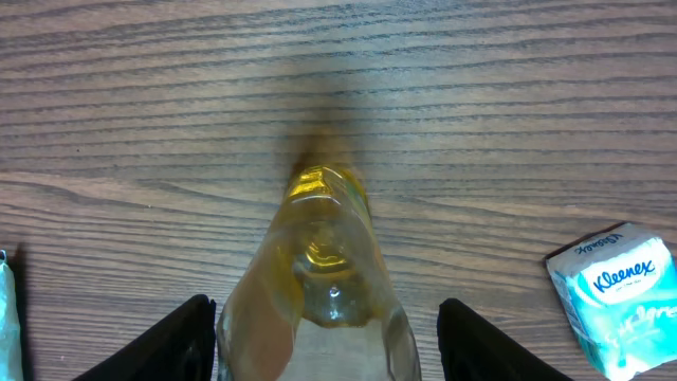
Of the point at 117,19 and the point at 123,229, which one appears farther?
the point at 123,229

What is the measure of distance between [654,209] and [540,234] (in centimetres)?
6.5

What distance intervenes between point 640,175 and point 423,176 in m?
0.121

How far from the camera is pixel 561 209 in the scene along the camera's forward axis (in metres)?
0.193

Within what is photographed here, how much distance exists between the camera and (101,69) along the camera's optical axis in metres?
0.175

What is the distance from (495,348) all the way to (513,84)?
0.154 metres

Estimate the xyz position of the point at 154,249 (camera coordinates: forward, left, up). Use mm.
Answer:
(197, 104, -35)

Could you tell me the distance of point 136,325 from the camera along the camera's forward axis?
20.9 centimetres

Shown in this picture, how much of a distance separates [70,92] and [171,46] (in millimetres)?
60

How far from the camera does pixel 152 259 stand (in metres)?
0.199

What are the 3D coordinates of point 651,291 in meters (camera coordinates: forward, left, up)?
(0.175, -0.163, -0.053)

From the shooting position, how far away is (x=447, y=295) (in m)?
0.205

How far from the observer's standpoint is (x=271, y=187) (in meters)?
0.189

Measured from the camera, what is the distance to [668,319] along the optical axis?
0.181 meters

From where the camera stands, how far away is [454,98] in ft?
0.587

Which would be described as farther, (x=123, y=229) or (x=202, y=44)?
(x=123, y=229)
